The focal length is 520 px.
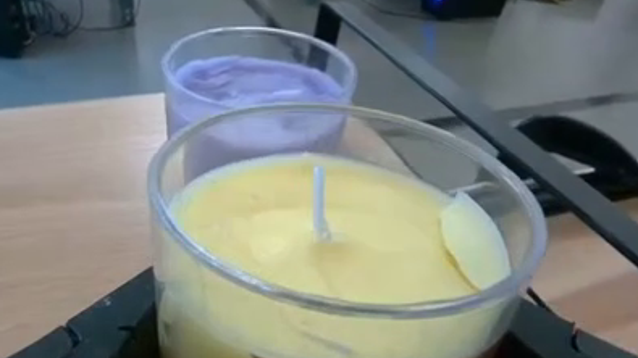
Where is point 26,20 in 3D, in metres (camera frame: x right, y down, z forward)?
(-1.437, -0.787, 2.441)

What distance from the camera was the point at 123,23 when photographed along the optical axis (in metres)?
2.697

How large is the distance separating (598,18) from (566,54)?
29.90 inches

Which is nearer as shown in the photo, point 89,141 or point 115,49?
point 89,141

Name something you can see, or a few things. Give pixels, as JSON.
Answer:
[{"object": "purple candle", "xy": [256, 78]}, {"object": "yellow jar candle", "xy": [338, 295]}]

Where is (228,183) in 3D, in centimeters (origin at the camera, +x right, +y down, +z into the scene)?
(-1.6, 0.1, 9.2)

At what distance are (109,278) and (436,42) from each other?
3061mm

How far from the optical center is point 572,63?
3001 mm

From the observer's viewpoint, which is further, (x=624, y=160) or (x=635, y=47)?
(x=635, y=47)

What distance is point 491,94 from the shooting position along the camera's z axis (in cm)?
259.5

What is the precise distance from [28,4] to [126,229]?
287.5cm

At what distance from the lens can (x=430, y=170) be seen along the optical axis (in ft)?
0.340

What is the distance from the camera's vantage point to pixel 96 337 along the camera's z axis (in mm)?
68

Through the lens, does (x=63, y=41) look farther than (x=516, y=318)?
Yes

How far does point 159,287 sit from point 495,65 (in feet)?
9.804

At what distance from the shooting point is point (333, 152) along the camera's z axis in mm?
106

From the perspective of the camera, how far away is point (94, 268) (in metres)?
0.126

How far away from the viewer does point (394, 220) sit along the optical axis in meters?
0.097
